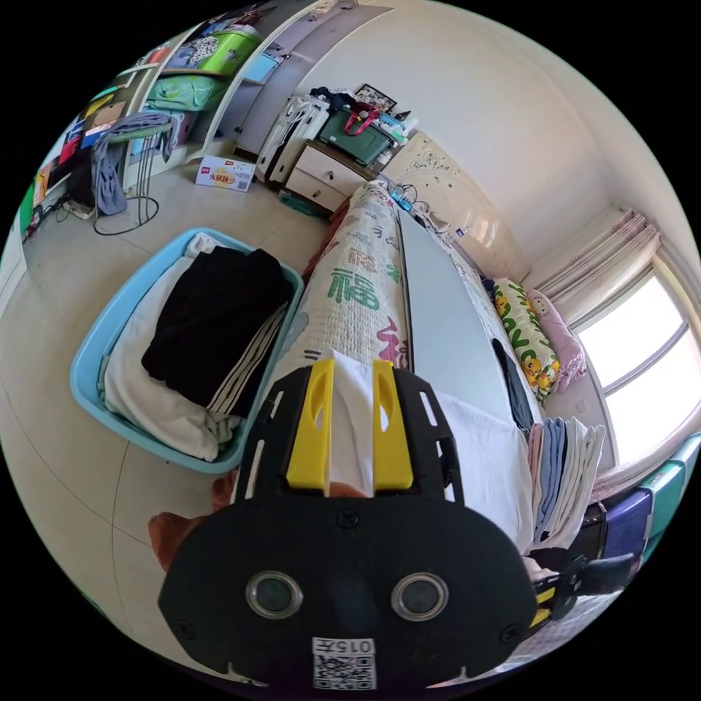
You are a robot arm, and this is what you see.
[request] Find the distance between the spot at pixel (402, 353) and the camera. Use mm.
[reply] 353 mm
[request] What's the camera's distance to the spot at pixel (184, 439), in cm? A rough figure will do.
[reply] 28 cm
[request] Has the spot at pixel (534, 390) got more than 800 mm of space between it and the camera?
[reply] yes
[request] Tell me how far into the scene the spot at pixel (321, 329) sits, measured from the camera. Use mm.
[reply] 294 mm
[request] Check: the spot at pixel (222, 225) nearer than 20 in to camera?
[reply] no
